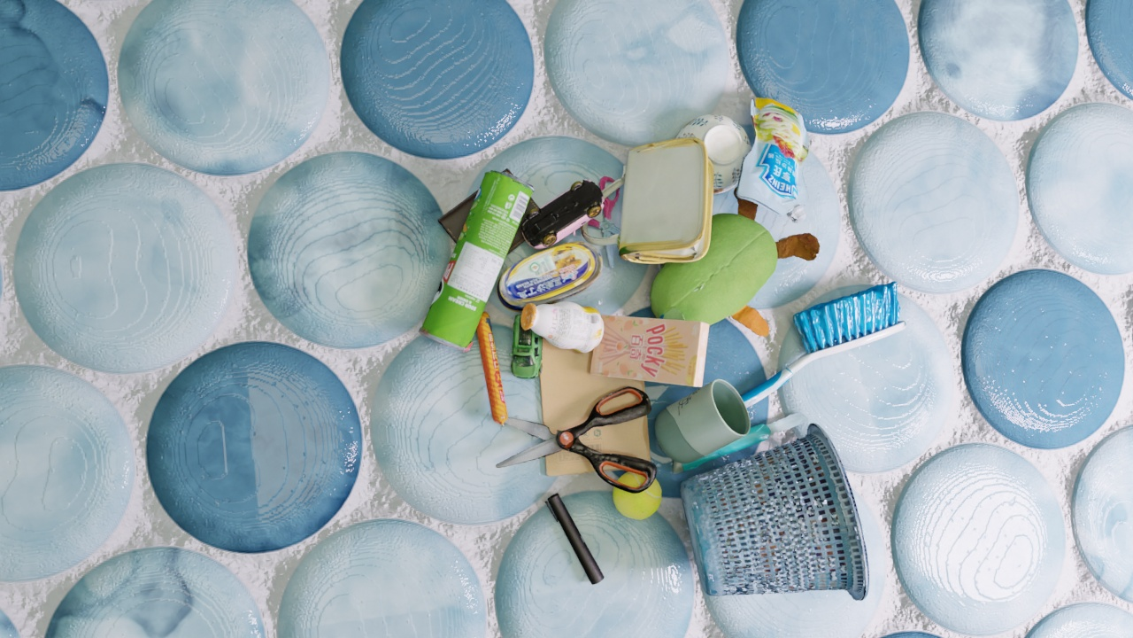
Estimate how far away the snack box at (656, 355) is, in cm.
107.3
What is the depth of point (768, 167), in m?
1.11
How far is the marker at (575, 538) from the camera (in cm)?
110.1
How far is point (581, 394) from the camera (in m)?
1.12
